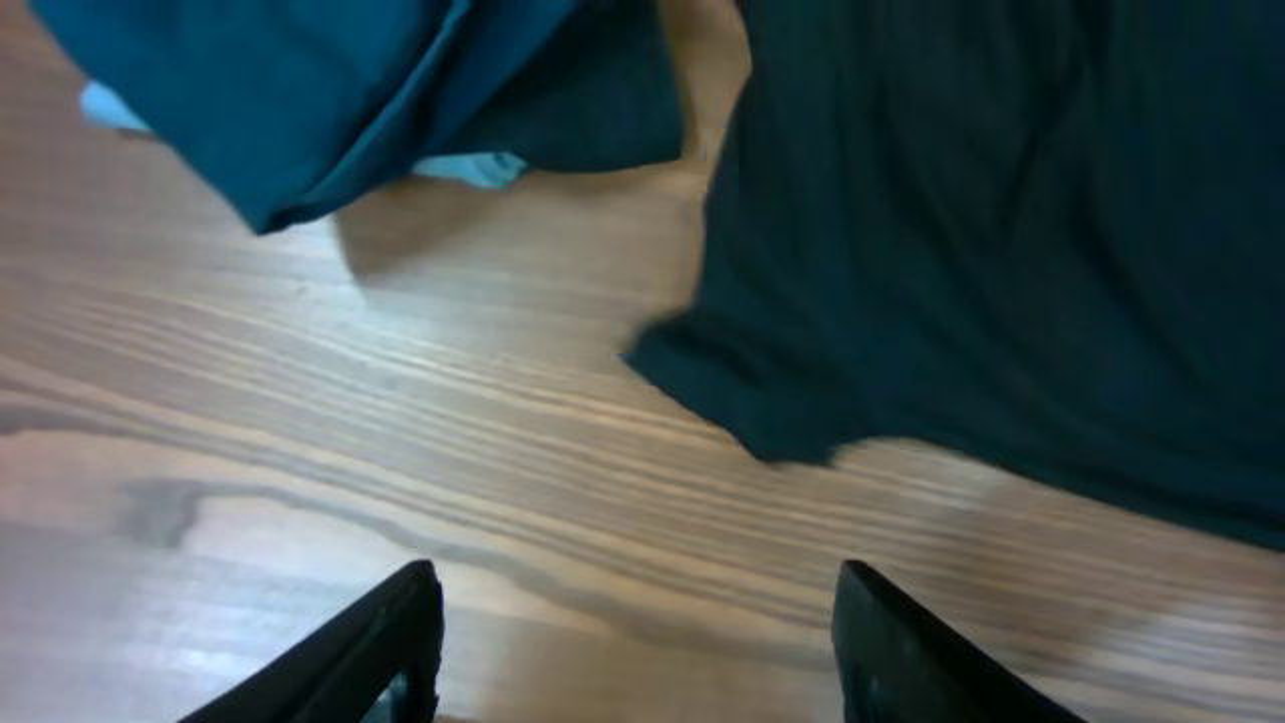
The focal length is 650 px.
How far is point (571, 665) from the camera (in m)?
0.383
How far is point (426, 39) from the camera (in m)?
0.287
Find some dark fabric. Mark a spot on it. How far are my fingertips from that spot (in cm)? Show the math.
Where the fingertips would meet: pixel (637, 593), depth ≈ 9.5 cm
Dark fabric: pixel (302, 93), depth ≈ 27.9 cm
Ahead = object depth - fingertip depth = 27.9 - 9.5 = 18.4 cm
Right of the fingertips ≈ -14.6 cm
Down from the fingertips ≈ -15.0 cm
Straight-line distance = √(ahead² + right² + down²) = √(18.4² + (-14.6)² + (-15.0)²) = 27.9 cm
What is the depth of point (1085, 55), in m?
0.382
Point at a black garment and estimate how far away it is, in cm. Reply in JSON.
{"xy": [992, 290], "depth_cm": 38.9}
